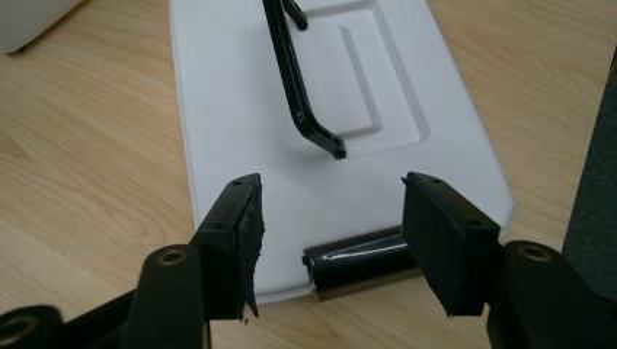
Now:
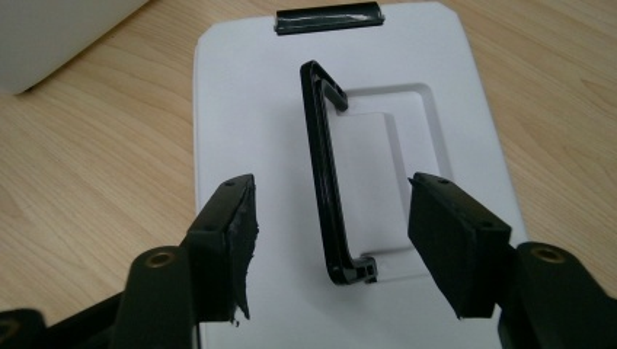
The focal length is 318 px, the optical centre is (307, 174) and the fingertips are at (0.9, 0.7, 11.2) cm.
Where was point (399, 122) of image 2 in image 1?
[355, 34]
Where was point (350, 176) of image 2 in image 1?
[315, 77]
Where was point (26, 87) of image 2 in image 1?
[18, 48]
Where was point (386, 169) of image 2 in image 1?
[347, 71]
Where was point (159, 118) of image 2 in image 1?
[142, 62]
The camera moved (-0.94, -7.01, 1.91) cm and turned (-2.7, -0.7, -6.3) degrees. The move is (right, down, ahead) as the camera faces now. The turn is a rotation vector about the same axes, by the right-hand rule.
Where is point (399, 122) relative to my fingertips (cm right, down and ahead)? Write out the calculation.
Same point in image 1: (355, 34)
Lens distortion: small
Corrected for the turn = (355, 34) rotated by (2.7, 0.7, 6.3) degrees = (376, 22)
Parallax in y = 22 − 122 = -100 px
Pixels from centre = 22 − 174 = -152 px
Depth = (focal length × move down − pixels from centre × move ahead) ÷ parallax = (318 × (-7.01) − (-152) × 1.91) ÷ (-100) = (-2229.18 − (-290.32)) ÷ (-100) = -1938.86 ÷ (-100) = 19.4 cm
Right of the camera = (x − centre x) × depth ÷ focal length = (399 − 307) × 19.4 ÷ 318 = 5.6 cm
Down from the camera = (y − centre y) × depth ÷ focal length = (122 − 174) × 19.4 ÷ 318 = -3.2 cm
From the fingertips = (right, down, depth) − fingertips = (5.6, -3.2, 19.4) − (0.9, 0.7, 11.2) = (4.7, -3.9, 8.2) cm
Between the fingers? no
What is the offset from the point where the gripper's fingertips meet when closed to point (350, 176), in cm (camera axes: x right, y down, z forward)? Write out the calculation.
Same point in image 1: (315, 77)
Lens distortion: small
Corrected for the turn = (315, 77) rotated by (2.7, 0.7, 6.3) degrees = (331, 62)
Parallax in y = 62 − 176 = -114 px
Pixels from centre = 62 − 174 = -112 px
Depth = (focal length × move down − pixels from centre × move ahead) ÷ parallax = (318 × (-7.01) − (-112) × 1.91) ÷ (-114) = (-2229.18 − (-213.92)) ÷ (-114) = -2015.26 ÷ (-114) = 17.7 cm
Right of the camera = (x − centre x) × depth ÷ focal length = (350 − 307) × 17.7 ÷ 318 = 2.4 cm
Down from the camera = (y − centre y) × depth ÷ focal length = (176 − 174) × 17.7 ÷ 318 = 0.1 cm
From the fingertips = (right, down, depth) − fingertips = (2.4, 0.1, 17.7) − (0.9, 0.7, 11.2) = (1.5, -0.6, 6.5) cm
Between the fingers? no
